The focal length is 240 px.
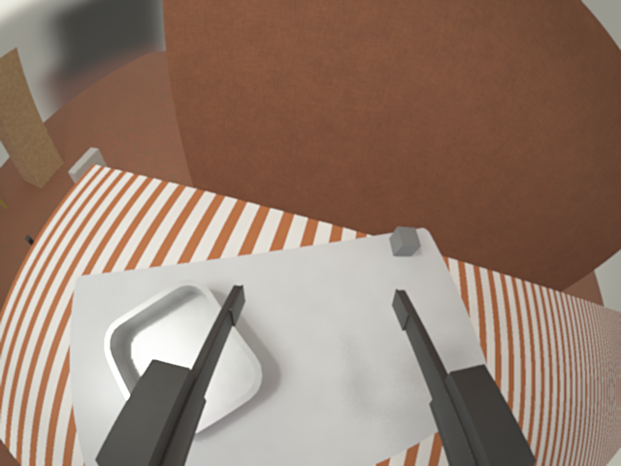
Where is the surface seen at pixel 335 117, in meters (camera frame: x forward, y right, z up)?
(0.489, 0.054, 0.253)

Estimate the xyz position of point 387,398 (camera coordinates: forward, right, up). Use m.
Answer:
(0.200, 0.079, -0.170)

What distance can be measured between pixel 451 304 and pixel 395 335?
98 millimetres

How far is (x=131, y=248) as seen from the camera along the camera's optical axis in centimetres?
24.8

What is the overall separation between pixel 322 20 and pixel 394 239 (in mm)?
403

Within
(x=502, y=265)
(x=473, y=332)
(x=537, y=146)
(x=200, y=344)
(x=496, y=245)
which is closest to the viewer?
(x=200, y=344)

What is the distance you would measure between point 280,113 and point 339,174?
21.8 cm

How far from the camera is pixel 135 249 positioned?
24.7 centimetres

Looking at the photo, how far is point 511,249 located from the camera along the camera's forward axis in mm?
663

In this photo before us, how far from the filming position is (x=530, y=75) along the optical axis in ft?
0.862

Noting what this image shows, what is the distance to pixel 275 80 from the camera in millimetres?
440

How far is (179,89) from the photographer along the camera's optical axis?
1.574ft

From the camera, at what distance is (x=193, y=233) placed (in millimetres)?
275

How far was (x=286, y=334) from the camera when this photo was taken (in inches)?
8.96

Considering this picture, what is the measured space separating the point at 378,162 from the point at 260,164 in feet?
1.046

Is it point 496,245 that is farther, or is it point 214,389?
point 496,245

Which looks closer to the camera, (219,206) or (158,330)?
(158,330)
